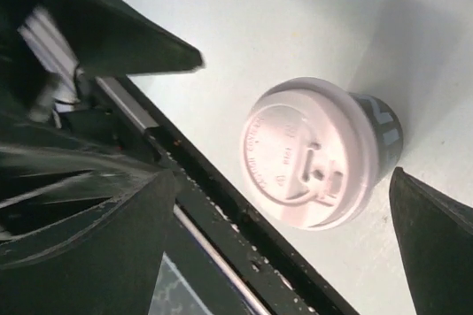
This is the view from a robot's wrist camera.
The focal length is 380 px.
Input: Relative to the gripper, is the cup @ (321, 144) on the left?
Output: no
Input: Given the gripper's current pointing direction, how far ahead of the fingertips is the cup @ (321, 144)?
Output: 44 mm
